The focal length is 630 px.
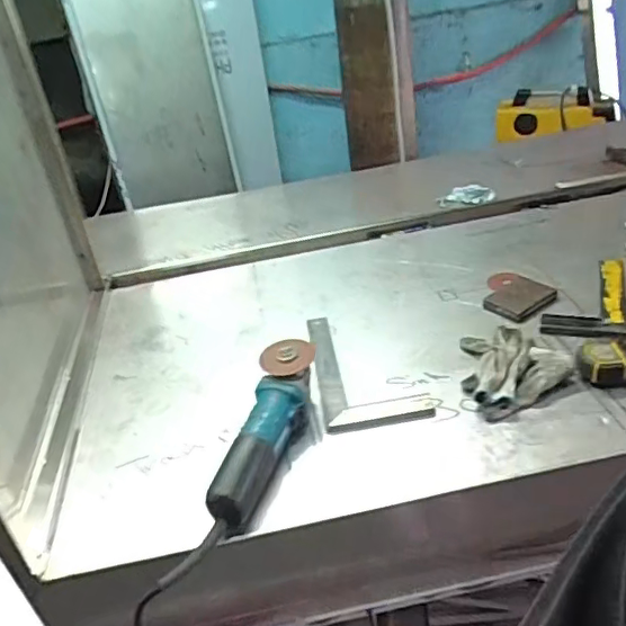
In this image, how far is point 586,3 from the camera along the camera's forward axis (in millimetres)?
1962

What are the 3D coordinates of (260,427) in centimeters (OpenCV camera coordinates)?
(-6.6, 14.4, 79.3)

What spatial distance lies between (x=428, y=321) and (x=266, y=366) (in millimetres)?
339

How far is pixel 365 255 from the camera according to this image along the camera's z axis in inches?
50.08

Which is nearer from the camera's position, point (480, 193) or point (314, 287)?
point (314, 287)

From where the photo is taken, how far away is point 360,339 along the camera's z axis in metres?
1.03

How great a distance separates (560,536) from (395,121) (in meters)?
1.31

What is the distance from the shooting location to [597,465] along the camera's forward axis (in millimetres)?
759

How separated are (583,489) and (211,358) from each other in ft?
1.92

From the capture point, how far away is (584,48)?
207.2 centimetres

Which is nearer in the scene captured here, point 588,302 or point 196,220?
point 588,302

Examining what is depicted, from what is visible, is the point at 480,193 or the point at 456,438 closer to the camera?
the point at 456,438

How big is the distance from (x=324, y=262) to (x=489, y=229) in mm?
333

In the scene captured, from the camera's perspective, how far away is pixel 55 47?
6.371ft

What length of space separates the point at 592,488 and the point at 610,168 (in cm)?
85.0

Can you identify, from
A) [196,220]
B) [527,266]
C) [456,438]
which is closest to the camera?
[456,438]

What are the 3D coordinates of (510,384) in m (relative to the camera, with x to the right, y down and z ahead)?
(0.266, 0.096, 0.849)

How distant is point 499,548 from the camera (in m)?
0.82

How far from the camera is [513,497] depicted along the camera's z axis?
774 millimetres

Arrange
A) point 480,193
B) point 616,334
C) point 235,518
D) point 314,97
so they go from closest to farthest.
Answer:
1. point 235,518
2. point 616,334
3. point 480,193
4. point 314,97

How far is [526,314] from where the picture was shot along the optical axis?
102.7cm

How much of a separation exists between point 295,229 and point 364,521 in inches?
35.42

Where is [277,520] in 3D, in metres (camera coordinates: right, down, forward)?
(-0.042, 0.248, 0.751)
